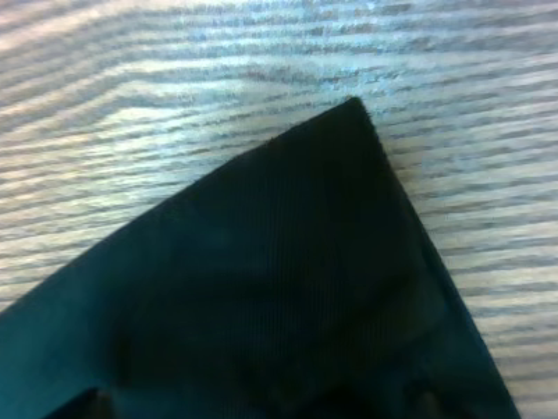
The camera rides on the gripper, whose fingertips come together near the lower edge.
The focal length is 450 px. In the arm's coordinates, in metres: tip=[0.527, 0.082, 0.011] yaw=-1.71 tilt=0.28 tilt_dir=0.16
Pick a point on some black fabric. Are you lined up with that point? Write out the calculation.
Black fabric: pixel (258, 313)
Going straight down, the gripper lands at: (264, 393)
Offset right in the picture ≈ -0.002 m
Offset up in the picture ≈ 0.019 m
Picture right, in the arm's axes = (cos(yaw), sin(yaw)) = (cos(-1.71), sin(-1.71)) = (-0.139, -0.990)
Picture up, in the arm's axes = (-sin(yaw), cos(yaw)) = (0.990, -0.139)
Move = offset right × picture right + offset up × picture up = -0.002 × (-0.139, -0.990) + 0.019 × (0.990, -0.139) = (0.019, -0.001) m
Target = tip + move = (0.527, 0.082) + (0.019, -0.001) = (0.546, 0.081) m
Distance to move = √(0.019² + (-0.001)²) = 0.019 m
Lined up (within 0.02 m)? 0.019 < 0.02, so yes
